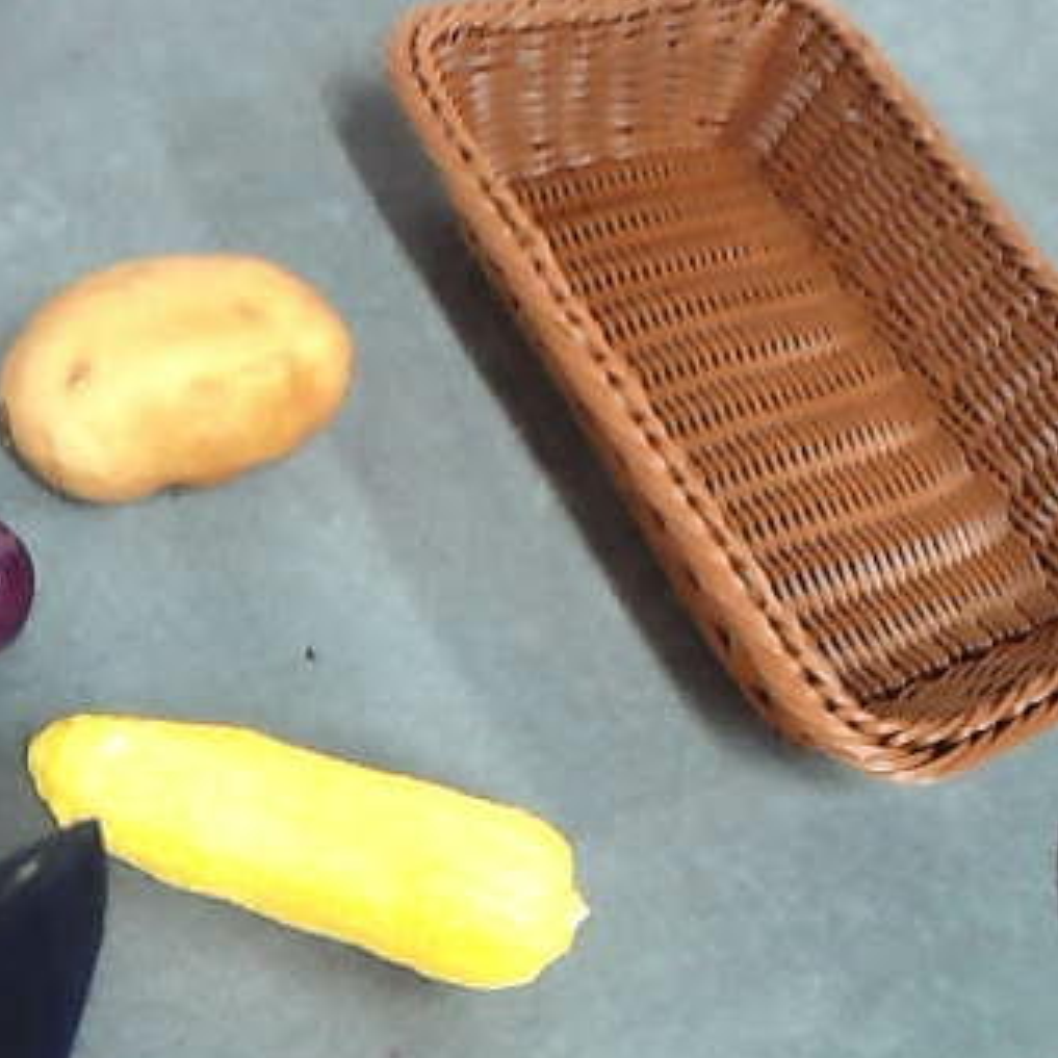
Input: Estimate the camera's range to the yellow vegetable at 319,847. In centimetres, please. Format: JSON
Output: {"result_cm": 32.2}
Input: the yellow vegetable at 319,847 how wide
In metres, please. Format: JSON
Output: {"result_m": 0.040}
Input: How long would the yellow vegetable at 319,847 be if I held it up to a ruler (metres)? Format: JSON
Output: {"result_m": 0.135}
